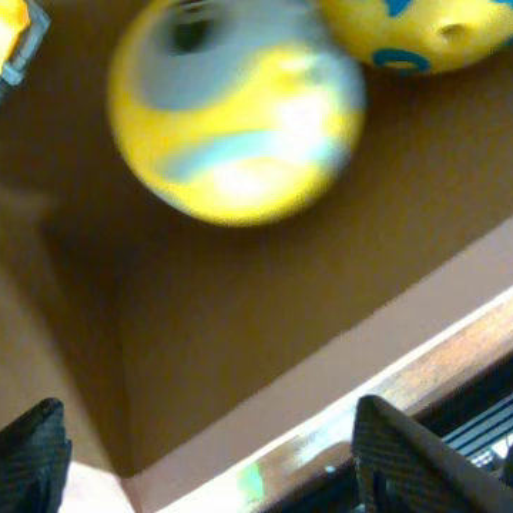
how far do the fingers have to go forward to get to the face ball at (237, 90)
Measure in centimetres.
Roughly 3.3 centimetres ahead of the tips.

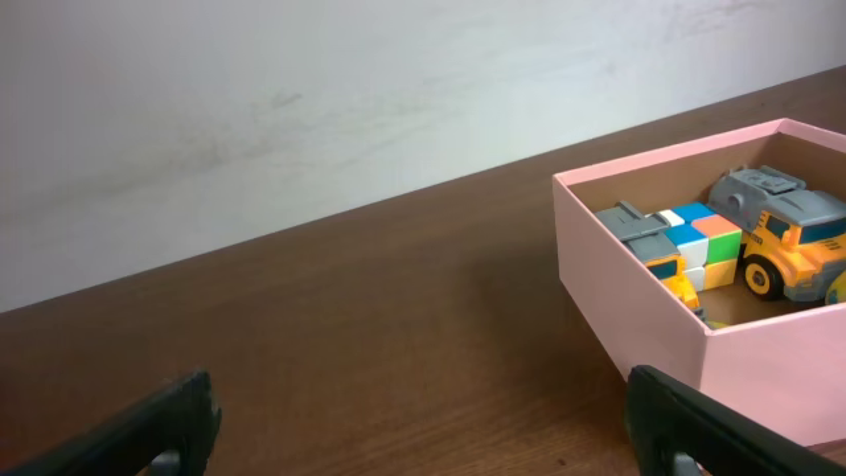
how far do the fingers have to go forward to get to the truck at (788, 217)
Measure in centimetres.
Roughly 19.2 centimetres ahead of the tips.

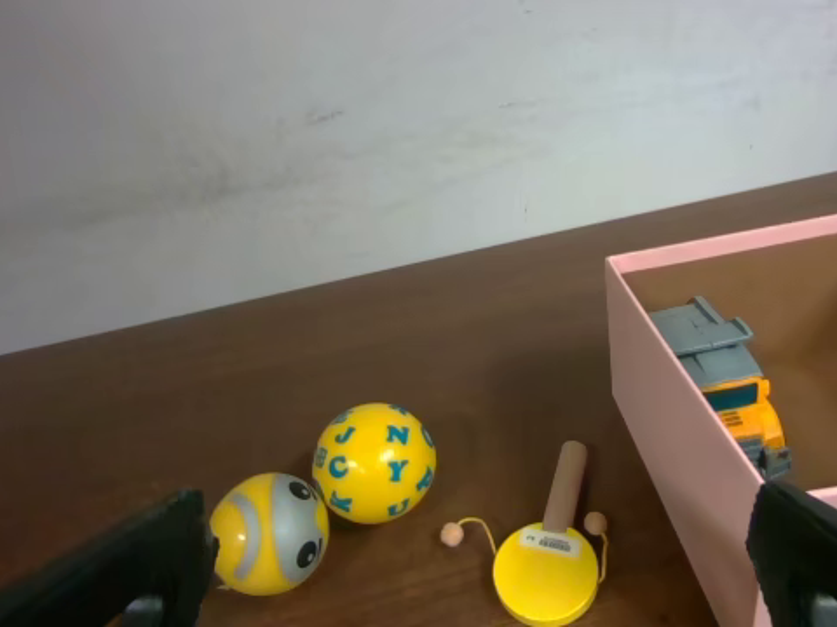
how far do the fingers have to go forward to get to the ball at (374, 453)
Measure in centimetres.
Roughly 15.1 centimetres ahead of the tips.

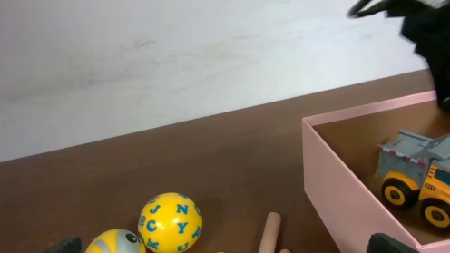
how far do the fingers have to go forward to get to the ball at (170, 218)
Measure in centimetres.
Roughly 15.1 centimetres ahead of the tips.

